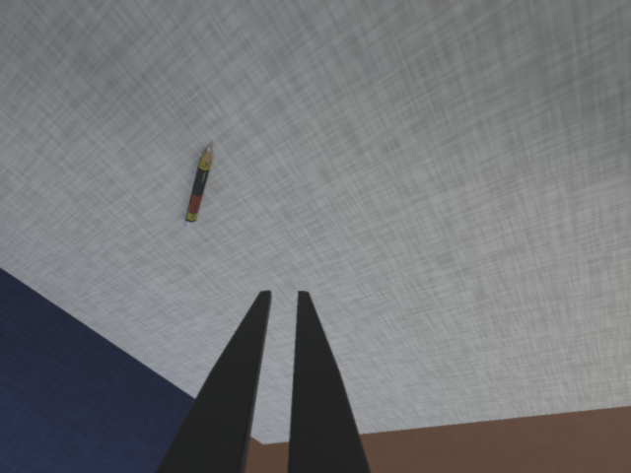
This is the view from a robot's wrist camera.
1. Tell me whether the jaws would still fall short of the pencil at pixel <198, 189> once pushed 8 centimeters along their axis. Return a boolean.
True
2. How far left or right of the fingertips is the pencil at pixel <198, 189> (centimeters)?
left by 9.1
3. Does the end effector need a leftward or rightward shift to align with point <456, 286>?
right
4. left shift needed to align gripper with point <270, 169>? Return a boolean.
True
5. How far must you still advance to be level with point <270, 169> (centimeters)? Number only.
14.4
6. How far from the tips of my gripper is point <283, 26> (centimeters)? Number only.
17.9
